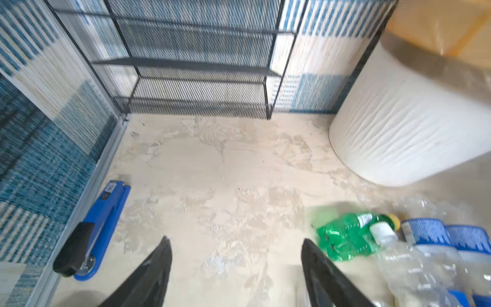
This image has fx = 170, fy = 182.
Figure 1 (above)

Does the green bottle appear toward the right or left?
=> right
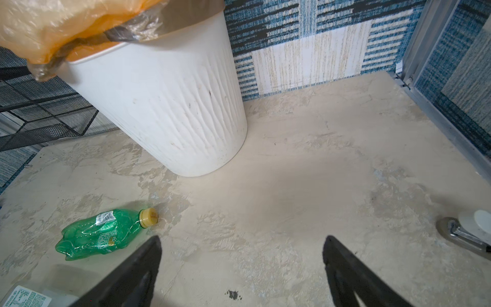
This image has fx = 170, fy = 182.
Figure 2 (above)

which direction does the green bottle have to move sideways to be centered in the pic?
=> right
